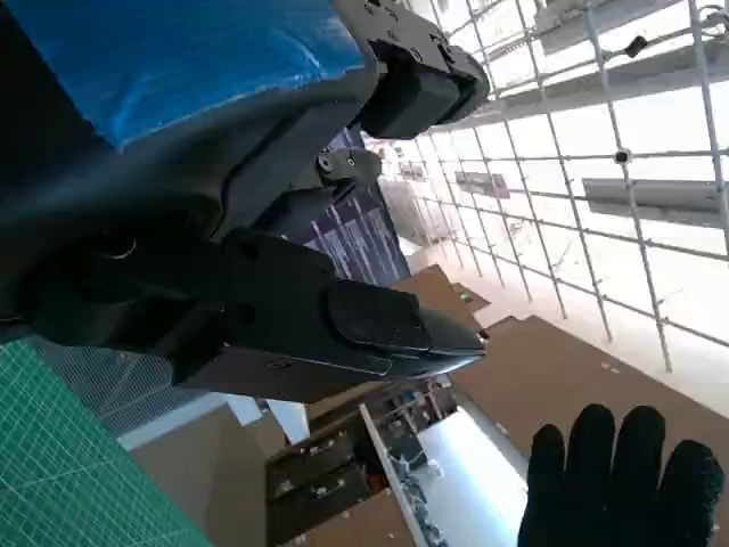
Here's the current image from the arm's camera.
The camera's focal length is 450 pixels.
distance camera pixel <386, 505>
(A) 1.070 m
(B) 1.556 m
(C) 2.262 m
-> (C) 2.262 m
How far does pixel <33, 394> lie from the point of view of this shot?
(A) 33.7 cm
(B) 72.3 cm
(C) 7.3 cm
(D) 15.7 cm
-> (A) 33.7 cm
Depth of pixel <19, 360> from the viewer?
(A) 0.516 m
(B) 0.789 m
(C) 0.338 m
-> (C) 0.338 m
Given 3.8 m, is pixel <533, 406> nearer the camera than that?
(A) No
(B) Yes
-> (B) Yes
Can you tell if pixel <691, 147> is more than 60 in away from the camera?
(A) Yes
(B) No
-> (A) Yes
